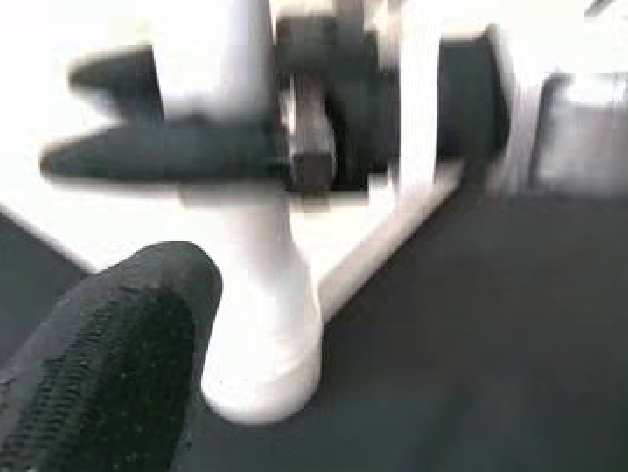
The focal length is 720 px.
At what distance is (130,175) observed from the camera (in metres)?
0.225

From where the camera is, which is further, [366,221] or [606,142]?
[366,221]

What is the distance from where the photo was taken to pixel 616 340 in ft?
1.094

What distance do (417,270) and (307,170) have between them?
6.59 inches

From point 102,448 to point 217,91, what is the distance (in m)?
0.161

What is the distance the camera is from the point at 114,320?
0.078m

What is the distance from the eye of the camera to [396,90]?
23.0 centimetres

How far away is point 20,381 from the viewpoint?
70mm

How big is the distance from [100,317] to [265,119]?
157 millimetres

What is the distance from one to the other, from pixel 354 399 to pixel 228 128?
0.152 m

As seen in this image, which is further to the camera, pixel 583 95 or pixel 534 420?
pixel 534 420

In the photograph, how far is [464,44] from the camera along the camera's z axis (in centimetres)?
23.4

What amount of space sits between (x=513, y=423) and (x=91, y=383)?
0.269m

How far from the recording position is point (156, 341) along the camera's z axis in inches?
3.25

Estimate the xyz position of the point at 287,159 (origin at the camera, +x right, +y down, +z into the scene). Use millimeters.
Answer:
(-8, -24, 225)

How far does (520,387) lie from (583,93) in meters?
0.153

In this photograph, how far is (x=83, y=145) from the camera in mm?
224

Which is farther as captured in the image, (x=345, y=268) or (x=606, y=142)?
(x=345, y=268)

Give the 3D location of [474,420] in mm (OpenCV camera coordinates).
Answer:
(71, 81, 310)

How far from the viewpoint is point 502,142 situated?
0.789 ft

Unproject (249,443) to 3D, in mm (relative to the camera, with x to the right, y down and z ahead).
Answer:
(-26, 87, 309)
